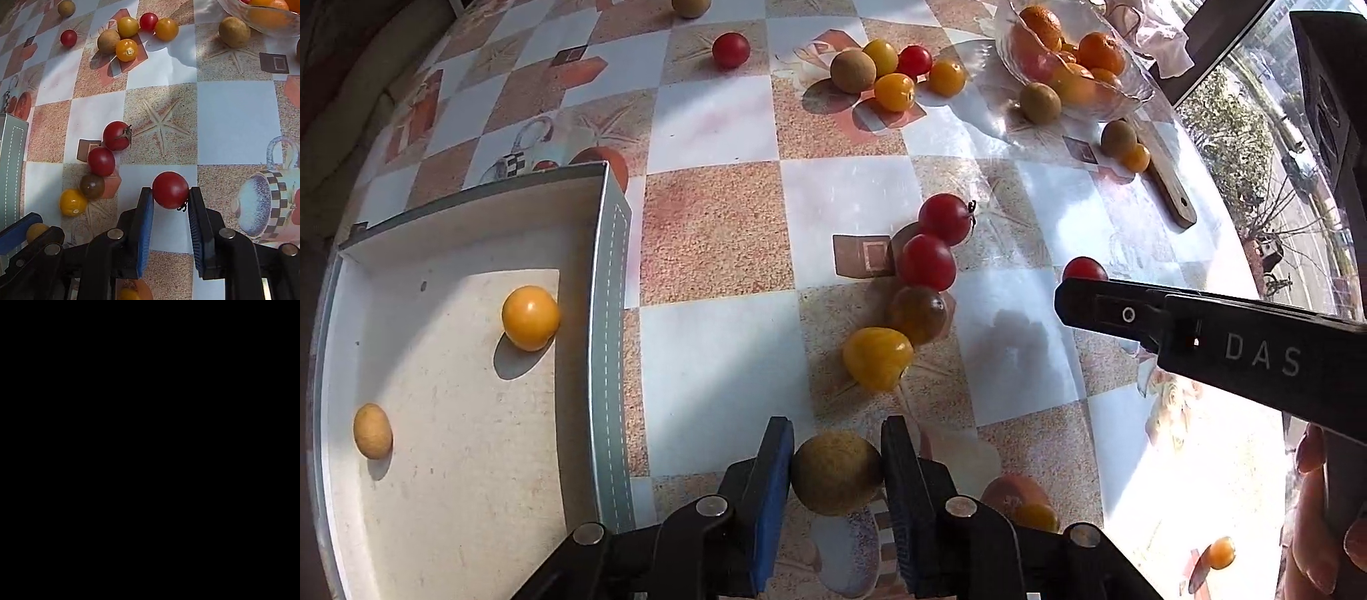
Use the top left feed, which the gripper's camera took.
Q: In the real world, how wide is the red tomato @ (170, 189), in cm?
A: 2.2 cm
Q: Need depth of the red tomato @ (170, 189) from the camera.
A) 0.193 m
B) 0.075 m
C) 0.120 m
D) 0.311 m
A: C
